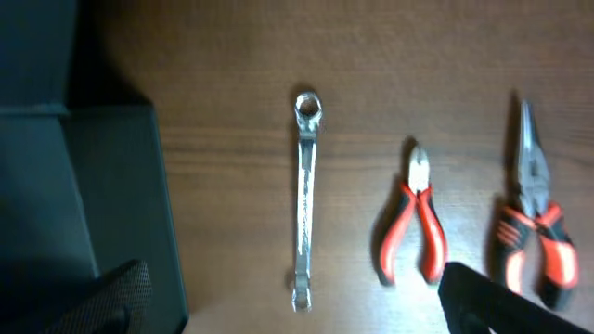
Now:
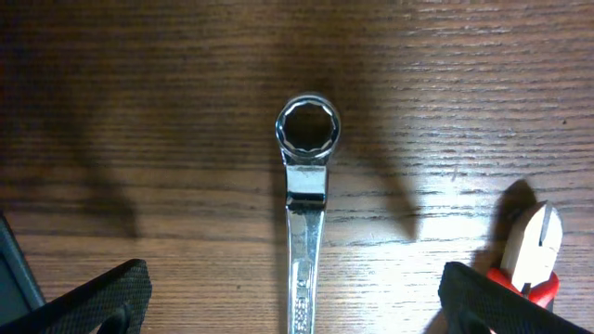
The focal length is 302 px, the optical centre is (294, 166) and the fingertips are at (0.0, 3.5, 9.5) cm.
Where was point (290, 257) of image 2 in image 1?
[300, 168]
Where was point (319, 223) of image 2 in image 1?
[313, 152]
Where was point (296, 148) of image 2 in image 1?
[302, 115]
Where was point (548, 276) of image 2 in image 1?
[427, 185]
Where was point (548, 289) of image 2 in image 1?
[428, 193]
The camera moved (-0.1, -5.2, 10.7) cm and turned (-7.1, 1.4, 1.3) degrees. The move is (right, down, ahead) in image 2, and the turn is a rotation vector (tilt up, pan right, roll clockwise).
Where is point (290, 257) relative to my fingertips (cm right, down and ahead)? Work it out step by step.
Match in image 1: (300, 168)
Lens distortion: small
Corrected for the turn = (300, 168) rotated by (7.1, -1.4, -1.3) degrees = (292, 130)
Shift in y = 130 - 257 = -127 px
Pixels from centre = 130 - 166 = -36 px
Depth = (focal length × move down - pixels from centre × move ahead) / shift = (302 × (-5.2) - (-36) × 10.7) / (-127) = (-1570.4 - (-385.2)) / (-127) = -1185.2 / (-127) = 9.3 cm
Right of the camera = (x - centre x) × depth / focal length = (290 - 294) × 9.3 / 302 = -0.1 cm
Down from the camera = (y - centre y) × depth / focal length = (257 - 166) × 9.3 / 302 = 2.8 cm
From the fingertips = (right, down, depth) - fingertips = (-0.1, 2.8, 9.3) - (0.0, 3.5, 9.5) = (-0.1, -0.7, -0.2) cm
Between the fingers? yes
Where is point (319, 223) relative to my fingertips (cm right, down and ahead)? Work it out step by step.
Match in image 1: (313, 152)
Lens distortion: small
Corrected for the turn = (313, 152) rotated by (7.1, -1.4, -1.3) degrees = (305, 114)
Shift in y = 114 - 223 = -109 px
Pixels from centre = 114 - 166 = -52 px
Depth = (focal length × move down - pixels from centre × move ahead) / shift = (302 × (-5.2) - (-52) × 10.7) / (-109) = (-1570.4 - (-556.4)) / (-109) = -1014 / (-109) = 9.3 cm
Right of the camera = (x - centre x) × depth / focal length = (319 - 294) × 9.3 / 302 = 0.8 cm
Down from the camera = (y - centre y) × depth / focal length = (223 - 166) × 9.3 / 302 = 1.8 cm
From the fingertips = (right, down, depth) - fingertips = (0.8, 1.8, 9.3) - (0.0, 3.5, 9.5) = (0.8, -1.7, -0.2) cm
Between the fingers? maybe
